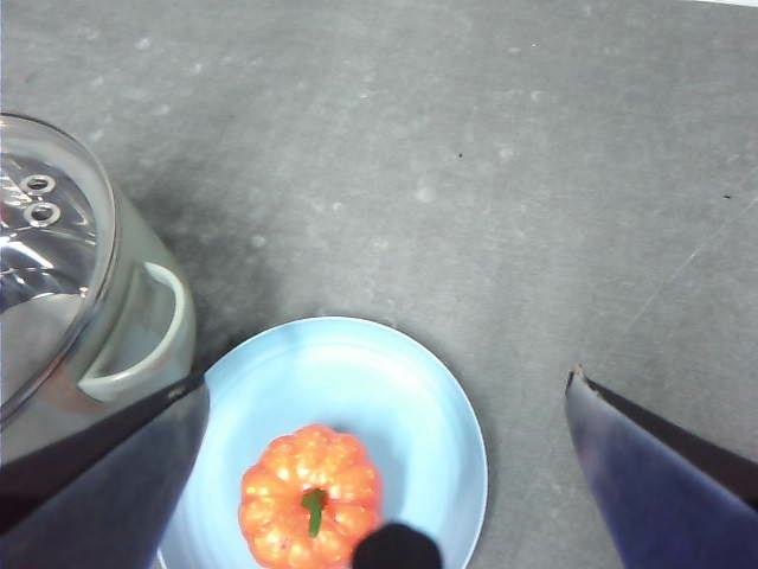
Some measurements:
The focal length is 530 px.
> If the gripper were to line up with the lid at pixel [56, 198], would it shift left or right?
left
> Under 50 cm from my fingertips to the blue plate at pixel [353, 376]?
Yep
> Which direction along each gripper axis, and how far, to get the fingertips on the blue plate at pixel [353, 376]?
2.4 cm to the left, 12.2 cm down, 20.6 cm forward
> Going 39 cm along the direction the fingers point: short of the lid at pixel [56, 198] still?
Nope
